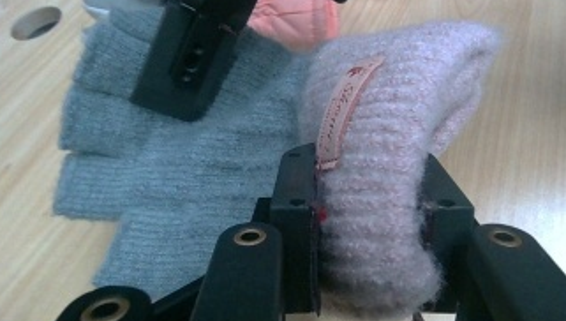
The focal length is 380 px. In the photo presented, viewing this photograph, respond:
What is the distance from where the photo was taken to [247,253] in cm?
6.8

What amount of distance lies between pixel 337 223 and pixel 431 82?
4.0 centimetres

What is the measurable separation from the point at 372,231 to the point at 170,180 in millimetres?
82

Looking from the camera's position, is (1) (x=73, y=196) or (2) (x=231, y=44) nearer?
(2) (x=231, y=44)

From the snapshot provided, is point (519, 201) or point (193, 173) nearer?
point (193, 173)

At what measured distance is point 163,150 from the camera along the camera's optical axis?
150 millimetres

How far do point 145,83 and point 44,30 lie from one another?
13.40 inches

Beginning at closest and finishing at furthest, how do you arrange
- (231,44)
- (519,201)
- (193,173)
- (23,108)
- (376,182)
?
1. (376,182)
2. (231,44)
3. (193,173)
4. (519,201)
5. (23,108)

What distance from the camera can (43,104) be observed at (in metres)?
0.327

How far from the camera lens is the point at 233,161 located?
0.445ft

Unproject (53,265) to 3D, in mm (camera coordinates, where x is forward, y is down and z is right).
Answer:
(242, 63, -137)

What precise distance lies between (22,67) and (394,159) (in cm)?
38.5

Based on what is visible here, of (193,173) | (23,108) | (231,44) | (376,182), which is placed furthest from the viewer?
(23,108)

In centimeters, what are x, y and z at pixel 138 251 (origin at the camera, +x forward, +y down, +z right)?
(11.8, 2.7, -4.3)

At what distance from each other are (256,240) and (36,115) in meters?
0.317

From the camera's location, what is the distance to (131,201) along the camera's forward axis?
0.137 metres

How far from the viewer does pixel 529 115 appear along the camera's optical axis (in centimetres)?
23.0

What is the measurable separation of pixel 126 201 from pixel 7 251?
171 millimetres

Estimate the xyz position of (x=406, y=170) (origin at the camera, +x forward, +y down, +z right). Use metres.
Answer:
(0.082, 0.002, 0.027)

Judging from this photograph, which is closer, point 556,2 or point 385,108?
point 385,108

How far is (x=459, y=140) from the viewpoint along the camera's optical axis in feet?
0.757

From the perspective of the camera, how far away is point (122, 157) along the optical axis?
0.510ft

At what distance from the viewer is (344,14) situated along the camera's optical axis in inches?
12.39
